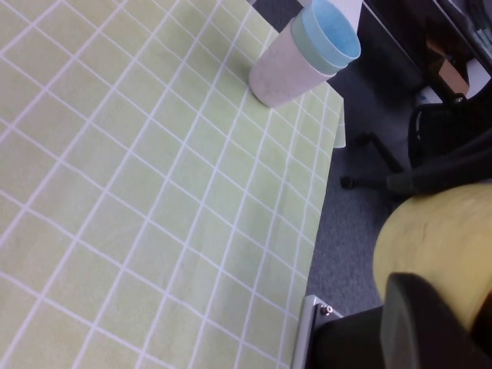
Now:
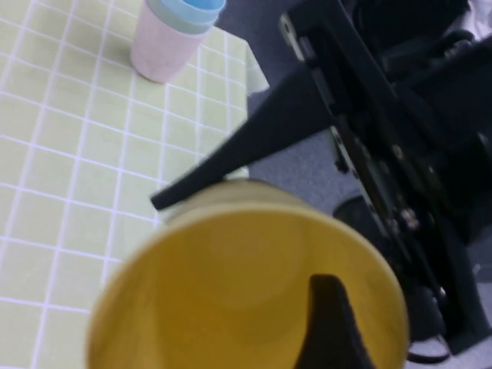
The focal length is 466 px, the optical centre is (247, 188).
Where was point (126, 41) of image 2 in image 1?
[247, 59]
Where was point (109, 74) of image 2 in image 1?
[227, 82]
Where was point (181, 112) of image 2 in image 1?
[278, 139]
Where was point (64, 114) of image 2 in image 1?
[183, 102]
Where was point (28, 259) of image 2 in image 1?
[120, 218]
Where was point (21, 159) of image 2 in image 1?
[138, 126]
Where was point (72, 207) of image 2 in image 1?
[168, 186]
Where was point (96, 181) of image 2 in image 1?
[194, 170]
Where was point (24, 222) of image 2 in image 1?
[126, 183]
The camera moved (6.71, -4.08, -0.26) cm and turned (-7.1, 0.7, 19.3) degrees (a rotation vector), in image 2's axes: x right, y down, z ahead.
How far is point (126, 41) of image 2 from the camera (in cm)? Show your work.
Same point in image 1: (247, 59)
Lens distortion: small
Without the rotation = (247, 59) rotated by (7.1, -0.7, -19.3) degrees = (187, 4)
Disparity in x = 187 - 126 = 61 px
Pixels from centre = 187 - 247 = -60 px
Depth = (focal length · move right - pixels from centre · move ahead) / disparity = (466 · 6.71 - (-60) · (-0.26)) / 61 = (3126.86 - 15.6) / 61 = 3111.26 / 61 = 51.0 cm
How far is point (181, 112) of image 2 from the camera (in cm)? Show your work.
Same point in image 1: (278, 139)
Lens distortion: small
Without the rotation = (278, 139) rotated by (7.1, -0.7, -19.3) degrees = (245, 74)
Disparity in x = 245 - 181 = 64 px
Pixels from centre = 245 - 247 = -2 px
Depth = (focal length · move right - pixels from centre · move ahead) / disparity = (466 · 6.71 - (-2) · (-0.26)) / 64 = (3126.86 - 0.52) / 64 = 3126.34 / 64 = 48.8 cm
